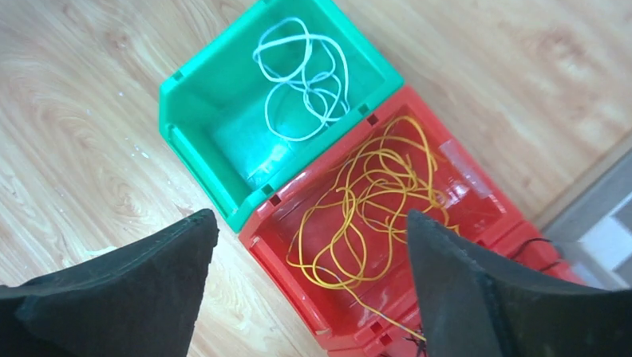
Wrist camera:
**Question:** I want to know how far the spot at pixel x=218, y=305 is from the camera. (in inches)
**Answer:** 12.9 in.

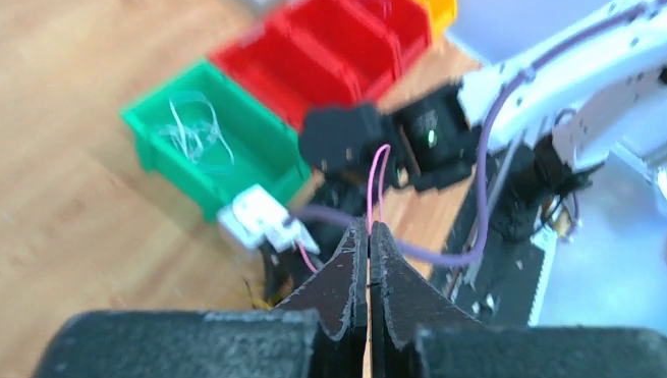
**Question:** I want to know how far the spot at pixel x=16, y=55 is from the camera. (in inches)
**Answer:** 21.0 in.

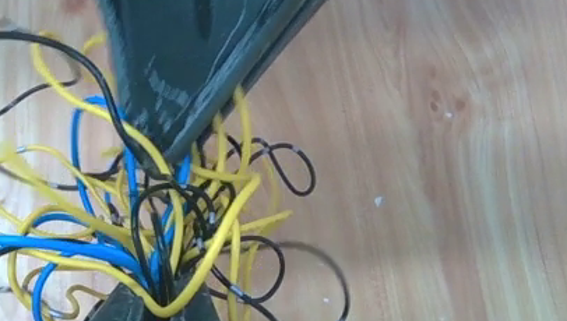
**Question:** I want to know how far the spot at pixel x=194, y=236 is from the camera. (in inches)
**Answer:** 5.4 in.

